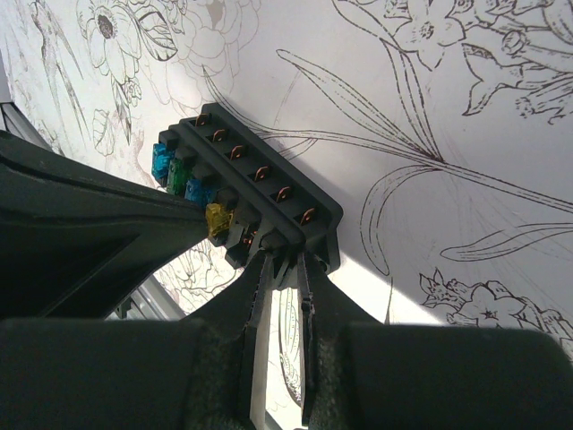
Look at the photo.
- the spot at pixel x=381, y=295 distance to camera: 14.8 cm
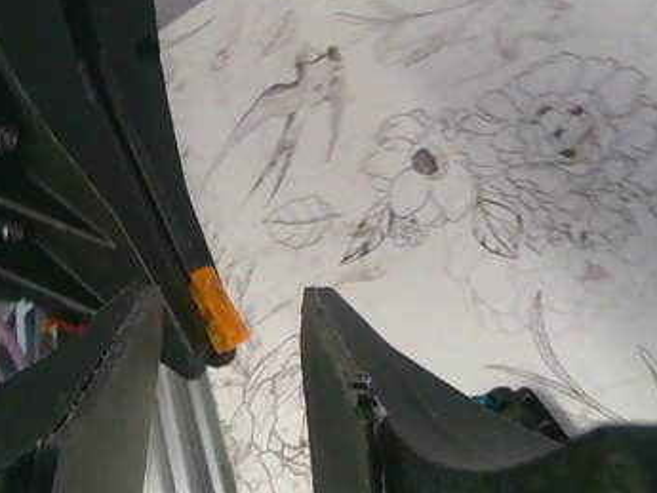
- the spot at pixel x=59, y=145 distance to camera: 17.1 cm
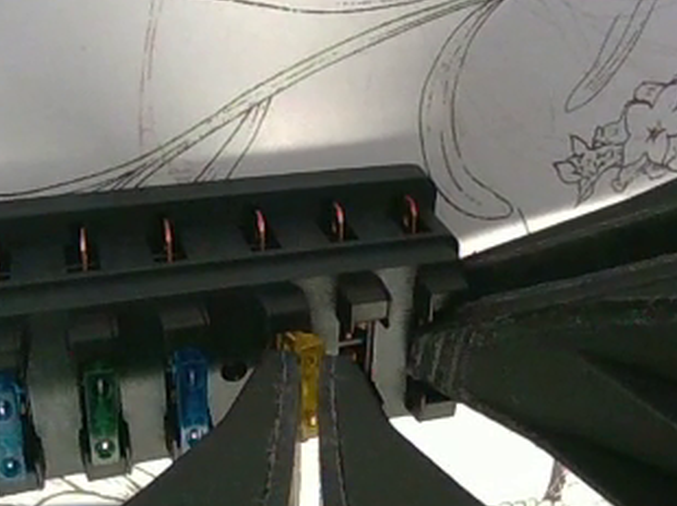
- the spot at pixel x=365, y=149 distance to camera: 17.5 cm
